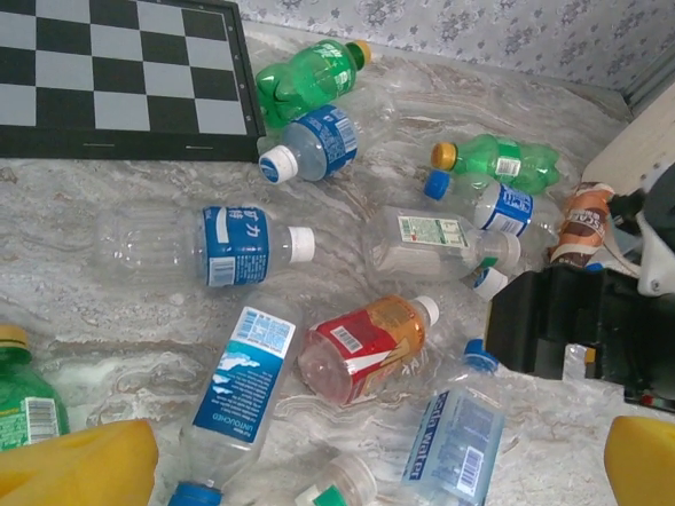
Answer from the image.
Suppose you trimmed away the left half of the picture. Would most of the chessboard at (108, 79) remain? -> no
If one sentence says the chessboard at (108, 79) is not left of centre and another says the chessboard at (108, 79) is not right of centre, which sentence is correct, the second or the first? -> the second
Would it be wrong to say the blue-labelled bottle at (225, 429) is in the right half of the picture? -> yes
